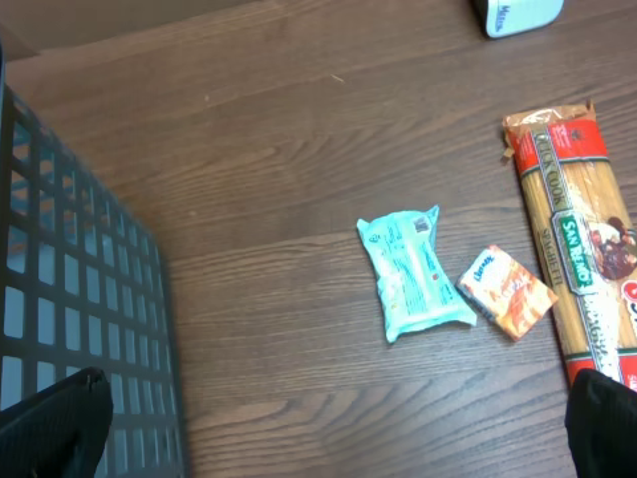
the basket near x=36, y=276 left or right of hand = left
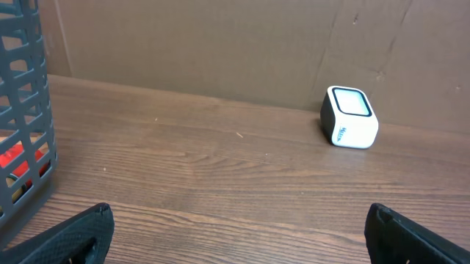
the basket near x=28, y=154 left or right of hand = left
